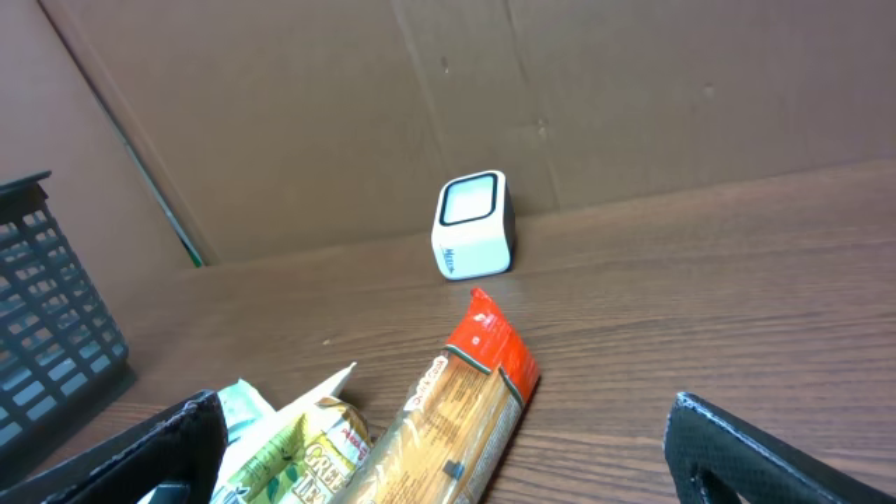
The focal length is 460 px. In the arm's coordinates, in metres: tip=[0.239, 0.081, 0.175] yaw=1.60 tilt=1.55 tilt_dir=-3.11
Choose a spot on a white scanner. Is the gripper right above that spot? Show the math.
White scanner: at (473, 226)
Going straight down, the gripper lands: below the picture
Offset right in the picture: about -0.013 m
Offset up in the picture: about 0.416 m
Picture right, in the arm's axes = (cos(yaw), sin(yaw)) = (cos(1.60), sin(1.60)) = (-0.029, 1.000)
Picture up, in the arm's axes = (-sin(yaw), cos(yaw)) = (-1.000, -0.029)
Move = offset right * picture right + offset up * picture up = -0.013 * (-0.029, 1.000) + 0.416 * (-1.000, -0.029) = (-0.416, -0.025) m
New position = tip + move = (0.239, 0.081) + (-0.416, -0.025) = (-0.177, 0.056) m
Distance to move = sqrt((-0.416)^2 + (-0.025)^2) = 0.417 m
Lined up (within 0.02 m)? 0.417 >= 0.02, so no
